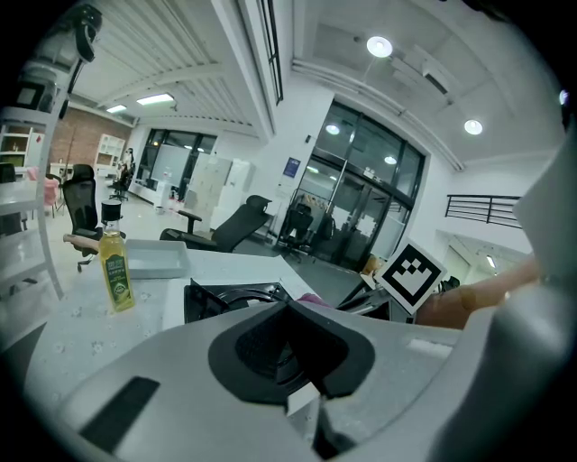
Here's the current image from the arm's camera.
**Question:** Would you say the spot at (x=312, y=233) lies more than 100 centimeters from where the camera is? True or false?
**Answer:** true

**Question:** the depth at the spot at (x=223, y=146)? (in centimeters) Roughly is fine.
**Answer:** 292 centimeters

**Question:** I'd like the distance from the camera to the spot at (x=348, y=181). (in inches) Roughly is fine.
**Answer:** 131 inches

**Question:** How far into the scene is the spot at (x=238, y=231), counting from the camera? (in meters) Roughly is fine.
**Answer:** 1.17 meters

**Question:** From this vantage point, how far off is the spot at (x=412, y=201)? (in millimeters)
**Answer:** 3377 millimeters

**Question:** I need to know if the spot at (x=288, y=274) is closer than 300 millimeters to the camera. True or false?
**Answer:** false

